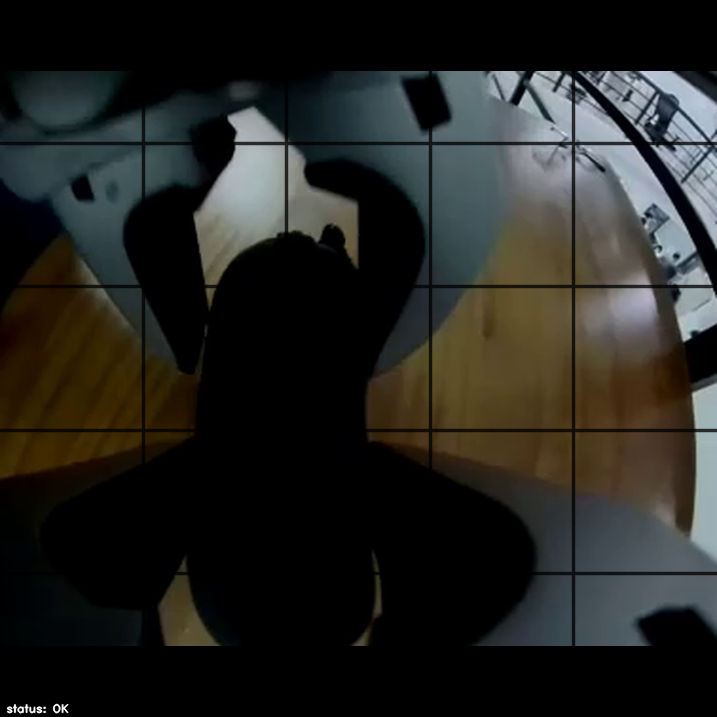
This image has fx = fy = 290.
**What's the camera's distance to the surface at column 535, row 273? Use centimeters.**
22.2

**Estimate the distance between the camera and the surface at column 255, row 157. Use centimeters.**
19.8

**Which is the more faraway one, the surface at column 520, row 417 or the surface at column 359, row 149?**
surface at column 520, row 417

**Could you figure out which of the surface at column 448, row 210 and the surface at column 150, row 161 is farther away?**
surface at column 448, row 210

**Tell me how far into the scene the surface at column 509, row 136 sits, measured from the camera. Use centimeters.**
31.0

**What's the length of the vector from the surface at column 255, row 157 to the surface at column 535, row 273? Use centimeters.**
25.6

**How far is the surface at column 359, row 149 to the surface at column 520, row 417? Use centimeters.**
17.6

